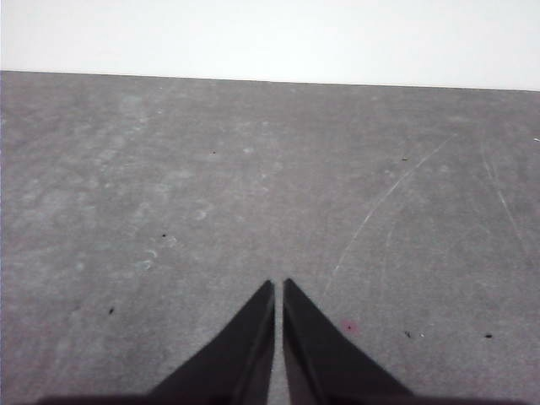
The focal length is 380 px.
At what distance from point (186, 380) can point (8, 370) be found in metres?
0.210

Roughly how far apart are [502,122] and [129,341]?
0.568m

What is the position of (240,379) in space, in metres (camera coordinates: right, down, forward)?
(-0.007, 0.033, 0.071)

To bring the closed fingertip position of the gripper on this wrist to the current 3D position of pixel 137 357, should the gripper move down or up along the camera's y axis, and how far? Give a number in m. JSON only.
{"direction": "down", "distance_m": 0.063}

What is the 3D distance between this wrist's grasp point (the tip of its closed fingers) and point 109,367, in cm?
15.4

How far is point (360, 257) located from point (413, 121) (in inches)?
12.59

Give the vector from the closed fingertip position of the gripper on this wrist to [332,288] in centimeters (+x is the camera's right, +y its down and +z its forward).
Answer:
(4.0, 3.4, 15.6)

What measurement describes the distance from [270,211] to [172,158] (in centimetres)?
15.2

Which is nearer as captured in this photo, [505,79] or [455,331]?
[455,331]

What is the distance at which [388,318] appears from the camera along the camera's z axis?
10.16 inches

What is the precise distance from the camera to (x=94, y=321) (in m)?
0.247

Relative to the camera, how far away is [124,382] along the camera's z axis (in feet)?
0.704

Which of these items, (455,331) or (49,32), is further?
(49,32)

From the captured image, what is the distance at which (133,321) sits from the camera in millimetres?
249

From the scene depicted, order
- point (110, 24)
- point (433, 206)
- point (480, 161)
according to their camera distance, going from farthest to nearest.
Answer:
point (110, 24) → point (480, 161) → point (433, 206)

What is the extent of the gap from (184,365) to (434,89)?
0.713 metres

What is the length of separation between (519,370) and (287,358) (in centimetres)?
19.4

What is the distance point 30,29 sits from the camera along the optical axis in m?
0.647

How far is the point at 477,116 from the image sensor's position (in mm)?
576

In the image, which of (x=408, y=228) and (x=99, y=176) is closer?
(x=408, y=228)

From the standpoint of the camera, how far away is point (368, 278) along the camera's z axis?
0.945ft

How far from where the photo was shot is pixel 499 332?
251 millimetres

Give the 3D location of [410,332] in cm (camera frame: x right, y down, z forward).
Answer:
(8.7, 8.5, 24.9)

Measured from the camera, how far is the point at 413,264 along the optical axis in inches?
11.93

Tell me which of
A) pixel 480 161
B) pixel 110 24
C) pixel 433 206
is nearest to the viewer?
pixel 433 206

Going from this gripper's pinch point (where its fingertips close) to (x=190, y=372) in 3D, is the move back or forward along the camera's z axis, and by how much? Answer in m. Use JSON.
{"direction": "back", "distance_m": 0.050}

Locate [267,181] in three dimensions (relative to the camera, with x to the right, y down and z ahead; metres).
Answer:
(-0.009, -0.021, 0.402)
